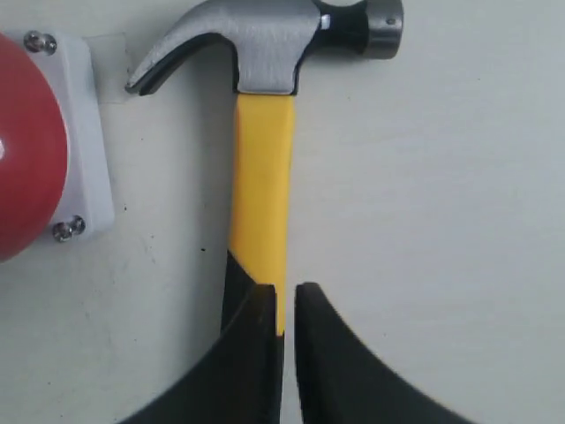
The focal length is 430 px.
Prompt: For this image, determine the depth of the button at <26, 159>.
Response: Approximately 148 mm.

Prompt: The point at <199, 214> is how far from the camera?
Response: Approximately 207 mm.

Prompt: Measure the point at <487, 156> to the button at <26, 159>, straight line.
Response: Approximately 187 mm.

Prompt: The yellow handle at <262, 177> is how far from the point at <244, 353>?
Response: Approximately 104 mm.

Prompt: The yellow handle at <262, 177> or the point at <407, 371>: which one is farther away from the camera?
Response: The point at <407, 371>.

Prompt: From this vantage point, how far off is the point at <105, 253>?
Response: Approximately 211 mm.

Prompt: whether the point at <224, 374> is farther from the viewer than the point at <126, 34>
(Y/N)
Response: N.

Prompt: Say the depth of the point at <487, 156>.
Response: Approximately 199 mm.

